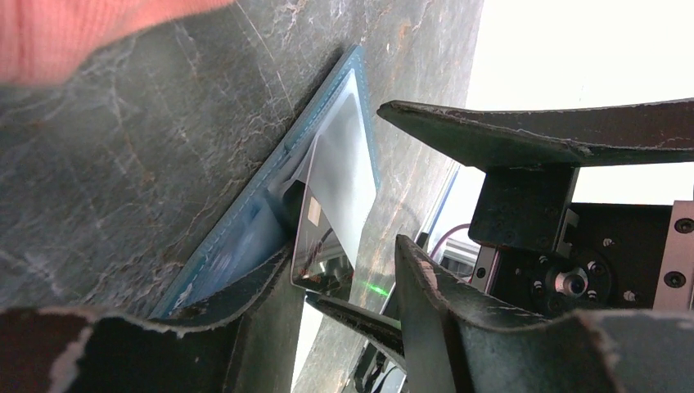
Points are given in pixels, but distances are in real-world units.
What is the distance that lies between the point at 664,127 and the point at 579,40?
0.36 m

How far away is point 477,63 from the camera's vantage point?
18.69 inches

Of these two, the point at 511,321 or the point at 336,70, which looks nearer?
the point at 511,321

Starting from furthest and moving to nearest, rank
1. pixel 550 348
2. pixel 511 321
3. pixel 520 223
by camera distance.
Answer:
pixel 520 223
pixel 511 321
pixel 550 348

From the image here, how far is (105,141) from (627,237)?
0.608 ft

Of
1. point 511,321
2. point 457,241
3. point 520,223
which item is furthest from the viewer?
point 457,241

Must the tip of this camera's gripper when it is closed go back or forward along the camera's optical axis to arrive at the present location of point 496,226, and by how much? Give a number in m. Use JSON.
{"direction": "forward", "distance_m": 0.033}

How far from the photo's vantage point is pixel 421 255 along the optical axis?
0.379 feet

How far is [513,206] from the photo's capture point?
17.8 centimetres

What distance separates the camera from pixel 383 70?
0.19 metres

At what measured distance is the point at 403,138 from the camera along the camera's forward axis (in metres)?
0.26

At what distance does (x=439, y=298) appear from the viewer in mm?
81

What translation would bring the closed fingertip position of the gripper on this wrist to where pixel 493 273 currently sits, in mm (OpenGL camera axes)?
(75, -21, -35)

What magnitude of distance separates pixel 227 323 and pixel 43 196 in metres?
0.04

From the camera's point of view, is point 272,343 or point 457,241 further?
point 457,241

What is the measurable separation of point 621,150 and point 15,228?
0.571ft

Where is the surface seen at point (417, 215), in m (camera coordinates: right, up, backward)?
(0.074, -0.021, -0.400)

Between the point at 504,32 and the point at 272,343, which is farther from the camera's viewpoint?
the point at 504,32

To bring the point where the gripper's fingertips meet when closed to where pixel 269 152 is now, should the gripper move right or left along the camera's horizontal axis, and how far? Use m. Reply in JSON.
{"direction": "left", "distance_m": 0.026}

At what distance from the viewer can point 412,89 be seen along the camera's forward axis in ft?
0.80

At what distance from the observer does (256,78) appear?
0.341ft

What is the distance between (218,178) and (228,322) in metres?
0.05

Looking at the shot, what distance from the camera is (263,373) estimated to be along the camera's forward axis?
7.9 centimetres

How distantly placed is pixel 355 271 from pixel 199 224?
16.1 cm

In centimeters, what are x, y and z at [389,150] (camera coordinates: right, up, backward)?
(2.4, 3.2, -23.7)

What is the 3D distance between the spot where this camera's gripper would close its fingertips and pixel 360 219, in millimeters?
55

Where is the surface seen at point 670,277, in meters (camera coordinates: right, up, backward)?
(0.114, -0.029, -0.126)
